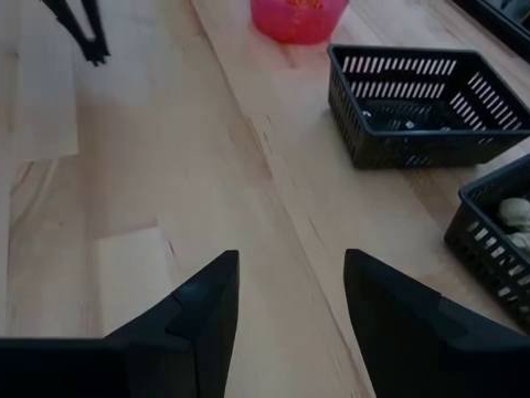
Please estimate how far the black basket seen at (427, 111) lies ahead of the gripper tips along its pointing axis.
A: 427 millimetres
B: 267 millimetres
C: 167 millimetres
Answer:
B: 267 millimetres
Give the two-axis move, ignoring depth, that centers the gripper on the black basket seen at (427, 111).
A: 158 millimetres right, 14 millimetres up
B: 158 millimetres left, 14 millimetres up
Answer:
A: 158 millimetres right, 14 millimetres up
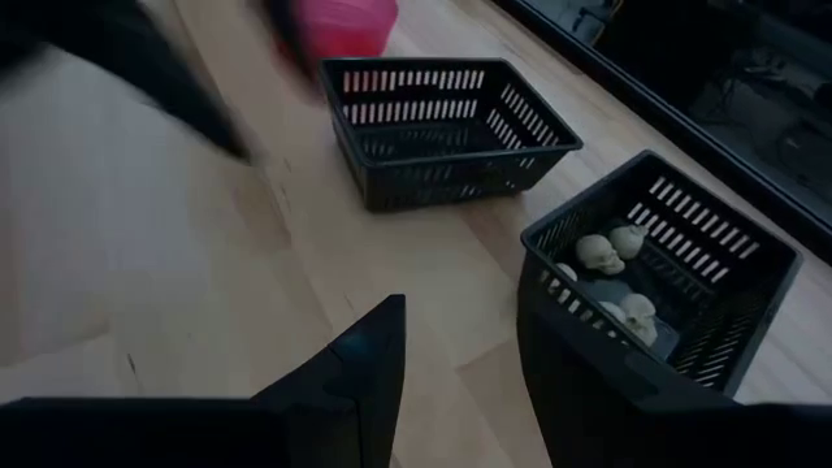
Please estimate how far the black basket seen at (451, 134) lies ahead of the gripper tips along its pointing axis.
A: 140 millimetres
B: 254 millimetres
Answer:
B: 254 millimetres
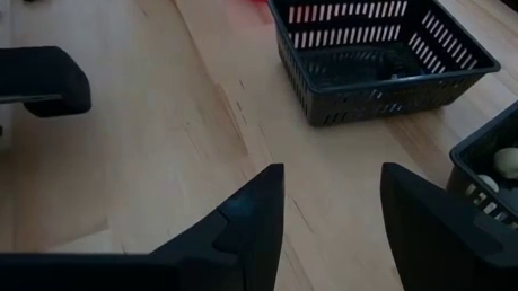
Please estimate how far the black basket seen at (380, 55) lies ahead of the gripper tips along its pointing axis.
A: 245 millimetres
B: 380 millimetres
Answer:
A: 245 millimetres
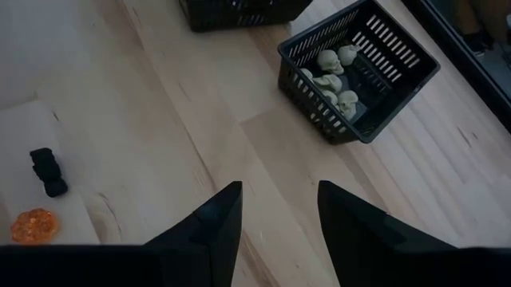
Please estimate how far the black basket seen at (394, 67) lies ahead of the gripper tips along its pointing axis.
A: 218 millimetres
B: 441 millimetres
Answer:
A: 218 millimetres
